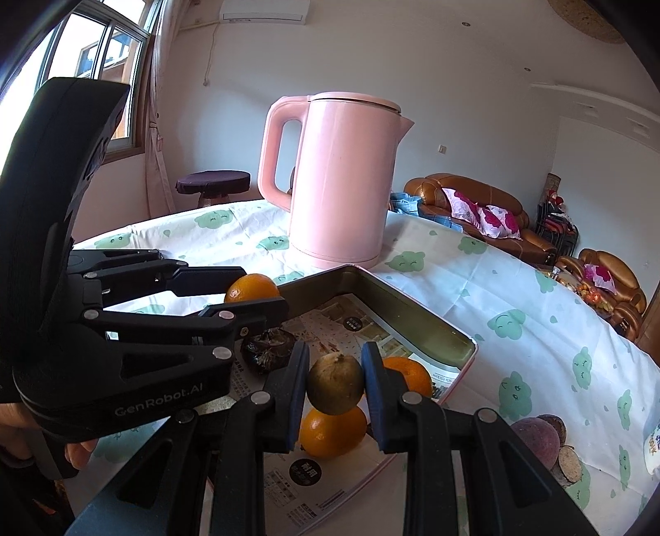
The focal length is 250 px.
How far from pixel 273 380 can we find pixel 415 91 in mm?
2915

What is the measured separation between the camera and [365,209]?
0.993ft

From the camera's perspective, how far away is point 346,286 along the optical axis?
264 millimetres

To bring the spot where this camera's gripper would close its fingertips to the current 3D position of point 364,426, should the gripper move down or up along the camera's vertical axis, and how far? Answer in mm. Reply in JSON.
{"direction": "down", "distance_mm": 46}

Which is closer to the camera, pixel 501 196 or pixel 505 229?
pixel 505 229

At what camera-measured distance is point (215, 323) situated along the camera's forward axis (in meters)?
0.10

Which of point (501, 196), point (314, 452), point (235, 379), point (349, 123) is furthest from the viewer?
point (501, 196)

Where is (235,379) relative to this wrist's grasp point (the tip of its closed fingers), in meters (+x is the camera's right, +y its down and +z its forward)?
(-0.073, 0.035, 0.039)

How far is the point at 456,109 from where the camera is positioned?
2132 mm

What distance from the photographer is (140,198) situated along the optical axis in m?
1.54

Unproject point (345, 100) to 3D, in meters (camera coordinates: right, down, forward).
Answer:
(0.014, -0.206, 0.231)

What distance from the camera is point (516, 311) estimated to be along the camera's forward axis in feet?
0.91

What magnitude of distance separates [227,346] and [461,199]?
2550 mm

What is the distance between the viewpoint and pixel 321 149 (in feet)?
0.89

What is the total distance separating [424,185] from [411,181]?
215 mm

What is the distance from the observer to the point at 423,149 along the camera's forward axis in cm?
235.0

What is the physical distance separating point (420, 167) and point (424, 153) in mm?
173

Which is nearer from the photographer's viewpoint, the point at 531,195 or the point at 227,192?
the point at 227,192

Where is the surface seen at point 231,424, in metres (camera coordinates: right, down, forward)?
(-0.030, 0.041, 0.062)

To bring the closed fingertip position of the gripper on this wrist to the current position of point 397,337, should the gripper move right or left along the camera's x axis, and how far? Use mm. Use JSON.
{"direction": "right", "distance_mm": 60}

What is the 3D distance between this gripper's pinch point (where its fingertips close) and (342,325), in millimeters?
109

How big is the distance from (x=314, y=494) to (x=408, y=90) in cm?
292.0

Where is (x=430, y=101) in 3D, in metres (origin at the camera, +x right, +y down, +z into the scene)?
(1.051, -1.965, 2.050)

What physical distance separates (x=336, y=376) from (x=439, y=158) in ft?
9.82

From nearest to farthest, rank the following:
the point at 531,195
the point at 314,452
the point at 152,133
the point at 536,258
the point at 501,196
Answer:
1. the point at 314,452
2. the point at 152,133
3. the point at 536,258
4. the point at 501,196
5. the point at 531,195

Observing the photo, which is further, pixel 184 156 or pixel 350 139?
pixel 184 156

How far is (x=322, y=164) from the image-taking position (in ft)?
0.92
